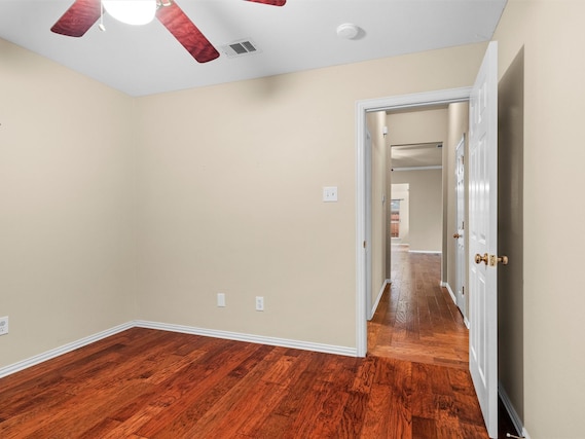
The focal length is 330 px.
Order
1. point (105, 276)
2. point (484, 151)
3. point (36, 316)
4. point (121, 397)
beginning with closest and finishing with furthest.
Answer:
point (484, 151)
point (121, 397)
point (36, 316)
point (105, 276)

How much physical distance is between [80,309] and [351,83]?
9.88 ft

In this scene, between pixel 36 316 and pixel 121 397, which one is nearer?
pixel 121 397

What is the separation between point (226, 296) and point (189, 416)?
1.29 metres

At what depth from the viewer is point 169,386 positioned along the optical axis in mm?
2254

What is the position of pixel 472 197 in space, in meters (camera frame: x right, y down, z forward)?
(1.18, -0.14, 2.18)

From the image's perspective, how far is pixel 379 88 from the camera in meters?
2.62

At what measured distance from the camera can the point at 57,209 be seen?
277 cm

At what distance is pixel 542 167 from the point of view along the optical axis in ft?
4.63

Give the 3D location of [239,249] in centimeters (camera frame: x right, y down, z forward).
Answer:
(-49, 28, 309)

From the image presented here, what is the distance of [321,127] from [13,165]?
233cm

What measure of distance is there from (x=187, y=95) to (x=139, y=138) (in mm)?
701

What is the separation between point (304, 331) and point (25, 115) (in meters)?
2.76

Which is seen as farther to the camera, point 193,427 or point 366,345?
point 366,345

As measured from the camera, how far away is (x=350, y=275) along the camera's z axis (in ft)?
8.91

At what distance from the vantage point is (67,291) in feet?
9.33

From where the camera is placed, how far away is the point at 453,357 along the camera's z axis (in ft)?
8.79

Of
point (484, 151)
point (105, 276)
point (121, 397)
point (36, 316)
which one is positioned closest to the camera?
point (484, 151)

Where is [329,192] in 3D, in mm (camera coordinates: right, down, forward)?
(309, -222, 2772)

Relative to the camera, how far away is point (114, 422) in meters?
1.86

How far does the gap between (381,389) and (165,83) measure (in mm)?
3130

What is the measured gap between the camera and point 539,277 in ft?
4.71

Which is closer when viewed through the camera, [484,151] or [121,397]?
[484,151]
